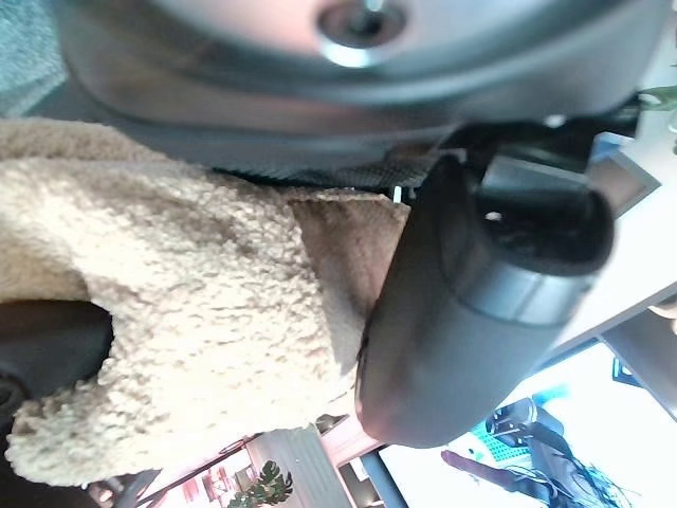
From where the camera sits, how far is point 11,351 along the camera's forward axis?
6.6 centimetres

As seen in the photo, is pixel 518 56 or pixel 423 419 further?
pixel 423 419

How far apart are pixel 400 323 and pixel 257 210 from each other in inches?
1.56

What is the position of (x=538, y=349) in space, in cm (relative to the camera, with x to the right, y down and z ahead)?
(3.4, 1.5, 5.9)

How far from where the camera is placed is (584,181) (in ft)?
0.17

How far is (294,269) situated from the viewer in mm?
68

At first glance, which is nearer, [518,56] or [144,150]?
[518,56]

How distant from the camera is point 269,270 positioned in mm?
66

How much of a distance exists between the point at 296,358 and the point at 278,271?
0.066 ft

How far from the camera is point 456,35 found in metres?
0.04

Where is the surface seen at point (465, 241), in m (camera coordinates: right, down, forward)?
(0.019, -0.004, 0.053)

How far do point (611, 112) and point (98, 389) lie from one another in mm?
111

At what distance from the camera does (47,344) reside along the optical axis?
68 mm

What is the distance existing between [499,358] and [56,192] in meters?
0.10

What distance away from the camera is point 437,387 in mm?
73

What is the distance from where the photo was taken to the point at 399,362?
75 millimetres

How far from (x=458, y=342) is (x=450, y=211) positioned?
0.03 metres

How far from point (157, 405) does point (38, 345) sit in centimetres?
2.9

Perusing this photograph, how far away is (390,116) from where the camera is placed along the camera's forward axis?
0.171ft

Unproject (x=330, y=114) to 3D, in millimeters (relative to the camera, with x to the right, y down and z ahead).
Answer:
(-4, -25, 53)
